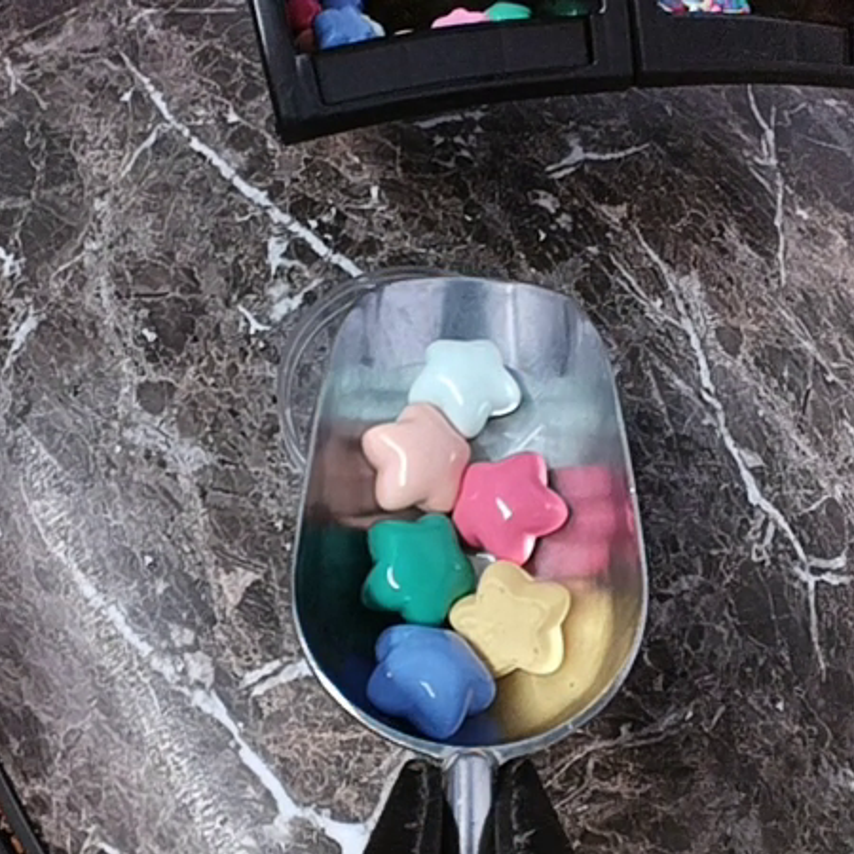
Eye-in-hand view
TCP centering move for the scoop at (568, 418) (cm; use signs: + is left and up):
[-2, +4]
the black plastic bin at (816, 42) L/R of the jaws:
right
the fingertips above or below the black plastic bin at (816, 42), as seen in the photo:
below
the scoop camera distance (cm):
13
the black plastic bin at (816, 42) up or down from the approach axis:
up
